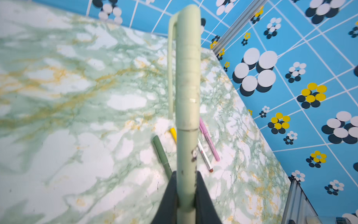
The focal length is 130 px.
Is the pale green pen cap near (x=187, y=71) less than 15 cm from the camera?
Yes.
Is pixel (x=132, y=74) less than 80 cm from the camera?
Yes.
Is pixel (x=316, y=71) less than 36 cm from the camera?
No.
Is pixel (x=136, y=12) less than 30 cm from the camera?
No.
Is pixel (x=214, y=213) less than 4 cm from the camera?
No.
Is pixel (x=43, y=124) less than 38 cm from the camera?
Yes.
